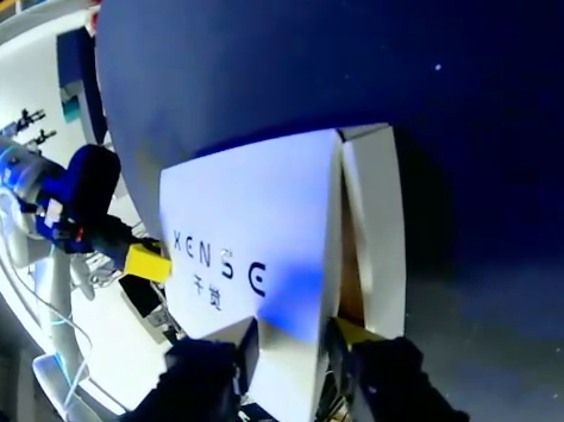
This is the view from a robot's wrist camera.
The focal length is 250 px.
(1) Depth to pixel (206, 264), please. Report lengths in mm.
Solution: approx. 160 mm
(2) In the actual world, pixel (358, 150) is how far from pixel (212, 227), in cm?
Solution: approx. 10.2 cm
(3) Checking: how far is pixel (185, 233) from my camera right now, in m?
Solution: approx. 0.187 m
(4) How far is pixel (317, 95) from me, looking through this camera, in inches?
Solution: approx. 4.7 in
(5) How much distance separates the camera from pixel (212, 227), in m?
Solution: approx. 0.151 m
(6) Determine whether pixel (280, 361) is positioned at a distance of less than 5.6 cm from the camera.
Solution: no
